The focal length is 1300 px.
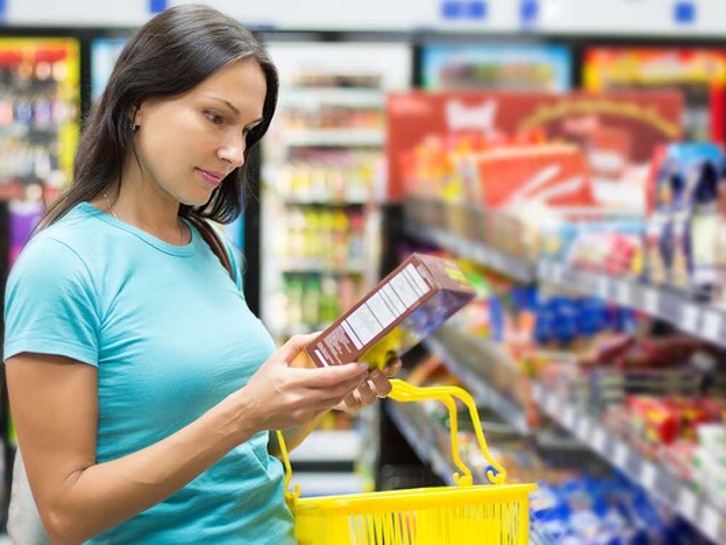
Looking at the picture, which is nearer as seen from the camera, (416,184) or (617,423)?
(617,423)

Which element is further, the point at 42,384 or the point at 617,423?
the point at 617,423

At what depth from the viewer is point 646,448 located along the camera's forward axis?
267cm

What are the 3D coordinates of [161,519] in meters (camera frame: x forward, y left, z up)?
(1.40, 0.22, -0.27)

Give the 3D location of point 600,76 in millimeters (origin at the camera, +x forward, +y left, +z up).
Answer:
(6868, -1238, 1022)

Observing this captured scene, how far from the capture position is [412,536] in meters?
1.42

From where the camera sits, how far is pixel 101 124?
1.44m

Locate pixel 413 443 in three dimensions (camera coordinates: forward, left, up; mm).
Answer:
(4553, -176, -597)

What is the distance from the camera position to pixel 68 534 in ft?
4.32

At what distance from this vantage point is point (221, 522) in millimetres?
1427

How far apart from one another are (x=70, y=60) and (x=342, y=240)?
202 cm

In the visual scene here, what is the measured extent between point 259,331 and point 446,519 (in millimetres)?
302

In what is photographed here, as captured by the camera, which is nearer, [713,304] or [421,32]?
[713,304]

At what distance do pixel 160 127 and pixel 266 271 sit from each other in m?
6.51

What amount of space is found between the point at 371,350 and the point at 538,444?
245 centimetres

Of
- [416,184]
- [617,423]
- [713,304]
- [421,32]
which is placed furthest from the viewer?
[421,32]

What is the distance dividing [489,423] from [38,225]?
99.9 inches

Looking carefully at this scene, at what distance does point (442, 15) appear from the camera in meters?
5.91

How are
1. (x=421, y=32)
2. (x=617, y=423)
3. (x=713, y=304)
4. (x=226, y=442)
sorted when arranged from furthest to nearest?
(x=421, y=32)
(x=617, y=423)
(x=713, y=304)
(x=226, y=442)

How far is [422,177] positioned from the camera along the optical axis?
16.3ft

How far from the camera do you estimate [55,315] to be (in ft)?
4.22

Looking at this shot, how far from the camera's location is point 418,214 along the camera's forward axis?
5051 millimetres

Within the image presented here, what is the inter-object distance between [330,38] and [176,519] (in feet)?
15.8
